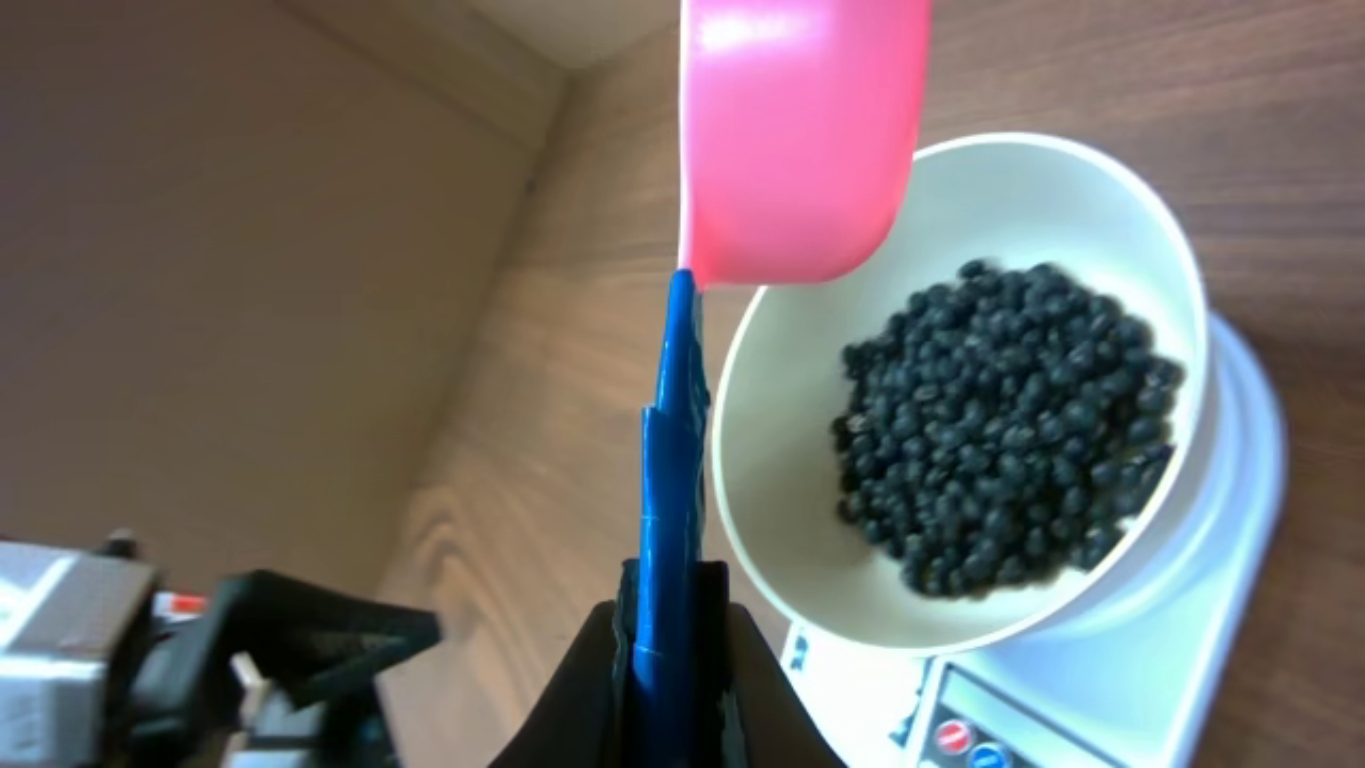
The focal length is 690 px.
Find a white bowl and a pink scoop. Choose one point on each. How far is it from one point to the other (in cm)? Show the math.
White bowl: pixel (1020, 199), depth ≈ 23.3 cm
Pink scoop: pixel (803, 67), depth ≈ 10.2 cm
Difference across the image ≈ 9.9 cm
Depth difference = 23.3 - 10.2 = 13.1 cm
Distance = sqrt(difference across the image^2 + depth difference^2) = sqrt(9.9^2 + 13.1^2) = 16.4 cm
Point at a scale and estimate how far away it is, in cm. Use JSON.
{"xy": [1088, 694], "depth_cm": 21.9}
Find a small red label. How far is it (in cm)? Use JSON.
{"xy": [954, 732], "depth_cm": 25.2}
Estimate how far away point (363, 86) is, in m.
0.79
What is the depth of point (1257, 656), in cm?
20.8
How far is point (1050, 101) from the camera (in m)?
0.33
